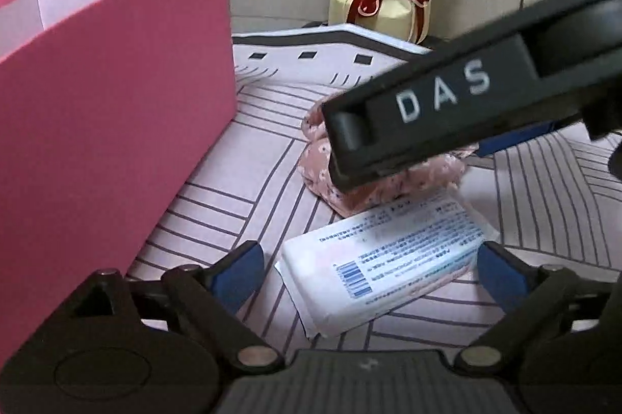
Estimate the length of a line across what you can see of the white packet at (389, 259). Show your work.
True span ~ 4.3 cm
Edge pixels: (370, 209), (406, 302)
Span in pixels = sqrt((406 - 370)**2 + (302 - 209)**2) = 100 px
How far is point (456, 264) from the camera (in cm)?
15.3
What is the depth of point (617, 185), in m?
0.237
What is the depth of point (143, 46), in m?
0.134
